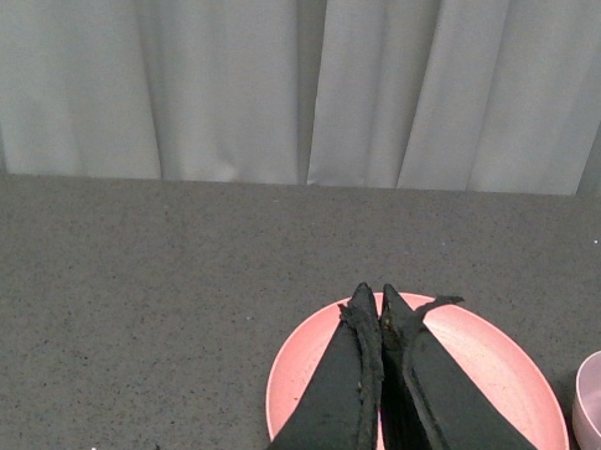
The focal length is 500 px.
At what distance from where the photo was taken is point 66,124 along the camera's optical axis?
25.08 inches

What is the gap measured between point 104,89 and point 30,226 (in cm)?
18.4

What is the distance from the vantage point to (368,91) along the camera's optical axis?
0.60 m

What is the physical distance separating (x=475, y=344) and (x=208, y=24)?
444 mm

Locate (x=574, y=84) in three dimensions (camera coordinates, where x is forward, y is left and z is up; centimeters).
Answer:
(60.1, -34.6, 17.7)

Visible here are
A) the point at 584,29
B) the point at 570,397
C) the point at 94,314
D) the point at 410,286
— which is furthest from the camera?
the point at 584,29

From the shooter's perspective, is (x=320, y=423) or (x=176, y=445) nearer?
(x=320, y=423)

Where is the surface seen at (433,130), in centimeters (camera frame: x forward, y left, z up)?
(63.2, -17.2, 12.2)

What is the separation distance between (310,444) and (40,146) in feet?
2.29

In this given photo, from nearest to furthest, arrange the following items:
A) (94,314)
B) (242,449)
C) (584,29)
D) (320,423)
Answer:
(320,423)
(242,449)
(94,314)
(584,29)

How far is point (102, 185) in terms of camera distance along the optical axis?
661mm

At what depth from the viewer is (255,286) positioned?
1.687 feet

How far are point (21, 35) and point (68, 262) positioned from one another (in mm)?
268

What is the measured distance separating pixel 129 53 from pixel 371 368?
592 millimetres

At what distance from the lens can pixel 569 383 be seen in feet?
1.41

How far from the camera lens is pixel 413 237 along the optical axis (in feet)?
1.95

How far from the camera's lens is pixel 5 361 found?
42.9 centimetres

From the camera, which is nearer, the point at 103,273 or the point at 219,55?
the point at 103,273

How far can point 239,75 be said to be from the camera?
59.5 centimetres

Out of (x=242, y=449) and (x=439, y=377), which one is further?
(x=242, y=449)

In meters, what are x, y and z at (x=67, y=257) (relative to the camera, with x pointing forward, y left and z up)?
(0.543, 0.251, -0.034)

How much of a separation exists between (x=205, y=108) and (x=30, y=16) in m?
0.21

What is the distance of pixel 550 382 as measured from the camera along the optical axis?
0.43 m
